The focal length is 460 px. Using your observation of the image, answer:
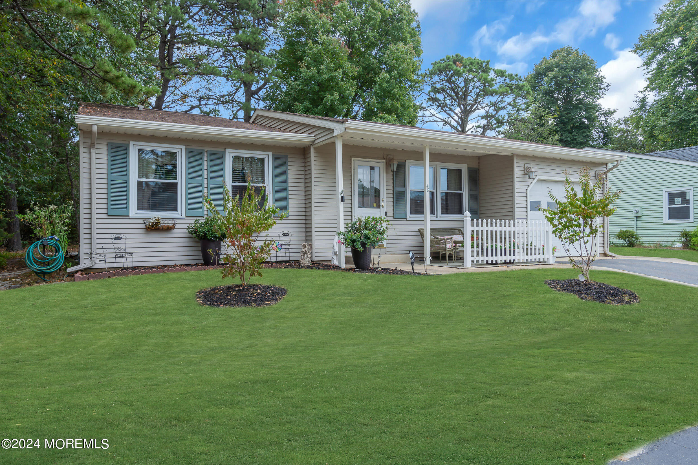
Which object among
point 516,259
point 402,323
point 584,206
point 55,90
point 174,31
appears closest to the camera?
point 402,323

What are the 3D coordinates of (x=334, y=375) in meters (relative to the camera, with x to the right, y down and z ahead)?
(-0.12, 1.18, 3.79)

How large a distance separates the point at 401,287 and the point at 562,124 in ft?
97.7

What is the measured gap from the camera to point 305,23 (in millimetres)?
20750

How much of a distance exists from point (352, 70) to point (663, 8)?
19.9 m

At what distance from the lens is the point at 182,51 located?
20.8 m

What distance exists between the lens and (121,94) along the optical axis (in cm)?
1423

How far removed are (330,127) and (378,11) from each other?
1432 cm

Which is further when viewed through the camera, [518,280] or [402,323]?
[518,280]

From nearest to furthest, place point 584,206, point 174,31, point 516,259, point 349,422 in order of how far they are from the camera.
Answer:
1. point 349,422
2. point 584,206
3. point 516,259
4. point 174,31

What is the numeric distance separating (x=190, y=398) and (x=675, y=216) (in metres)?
20.6

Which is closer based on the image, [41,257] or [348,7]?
[41,257]

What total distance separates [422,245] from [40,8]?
9.83 m

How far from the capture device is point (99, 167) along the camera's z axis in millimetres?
8812

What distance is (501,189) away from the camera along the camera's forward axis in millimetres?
12445

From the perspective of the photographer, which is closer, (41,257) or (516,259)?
(41,257)

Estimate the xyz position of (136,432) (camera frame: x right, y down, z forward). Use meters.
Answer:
(-1.23, 1.16, 2.66)

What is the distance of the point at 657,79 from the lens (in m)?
26.5

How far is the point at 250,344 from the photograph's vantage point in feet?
16.3

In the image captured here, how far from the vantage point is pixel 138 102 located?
16984 mm

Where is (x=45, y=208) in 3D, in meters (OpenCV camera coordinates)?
(-6.71, -0.53, 10.17)

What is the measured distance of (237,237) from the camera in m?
7.08

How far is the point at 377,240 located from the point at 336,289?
2.12 meters
